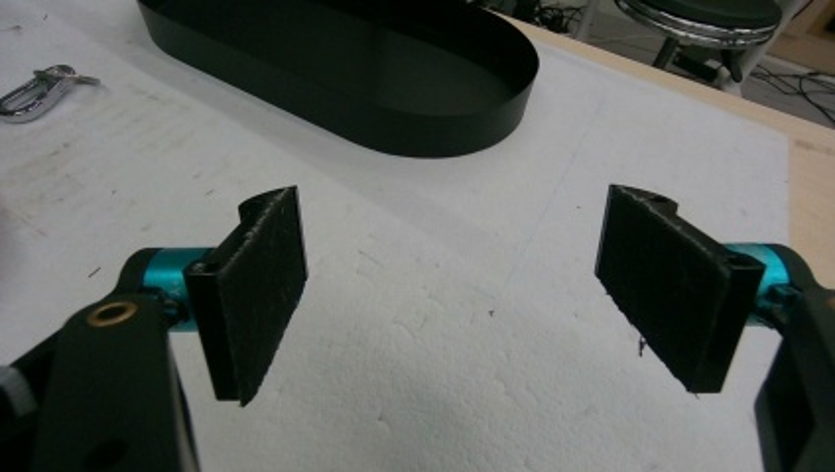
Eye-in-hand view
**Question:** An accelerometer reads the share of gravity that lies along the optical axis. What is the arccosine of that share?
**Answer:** 40 degrees

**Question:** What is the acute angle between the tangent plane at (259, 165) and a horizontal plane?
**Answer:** 0 degrees

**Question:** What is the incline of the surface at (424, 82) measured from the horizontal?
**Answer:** 1 degree

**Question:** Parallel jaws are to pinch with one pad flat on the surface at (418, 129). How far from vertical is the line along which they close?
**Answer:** 89 degrees

